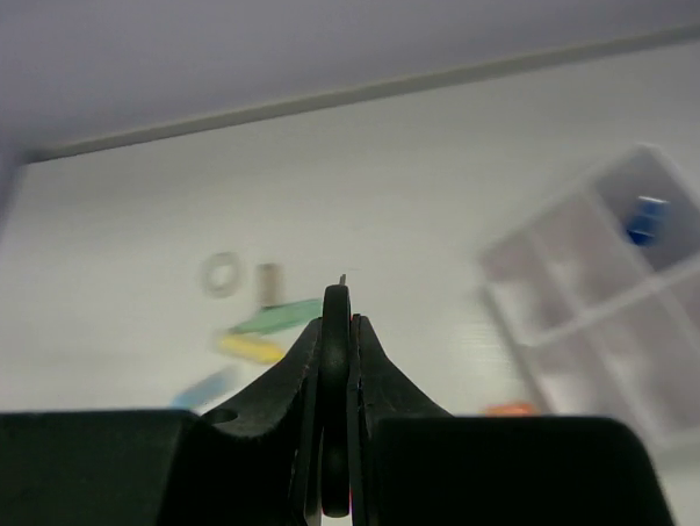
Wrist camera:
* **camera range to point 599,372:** 391 mm
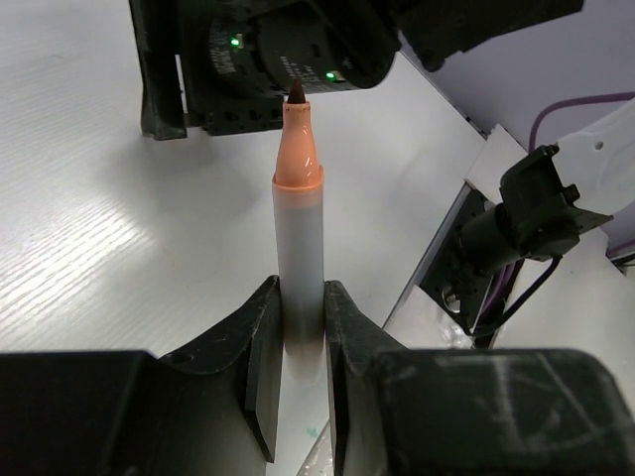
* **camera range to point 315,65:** 181 mm
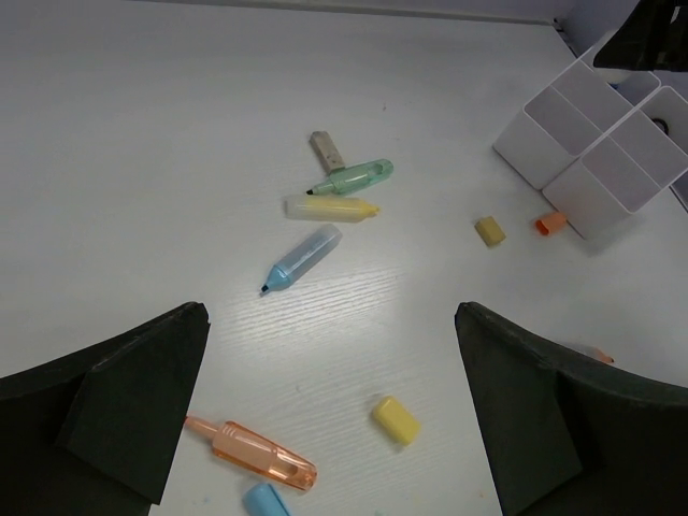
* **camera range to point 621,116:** 528 mm
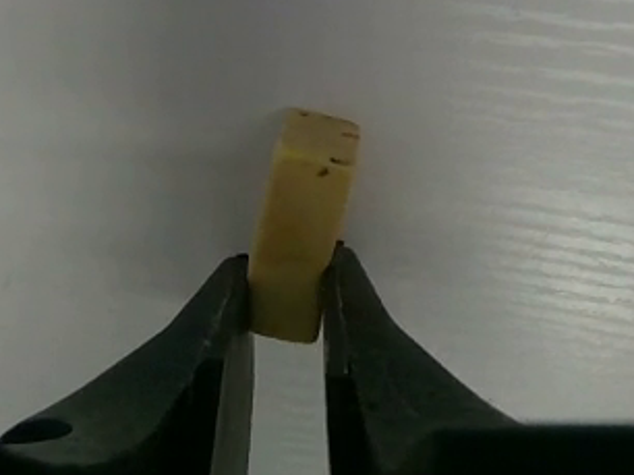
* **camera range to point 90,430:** 73 mm
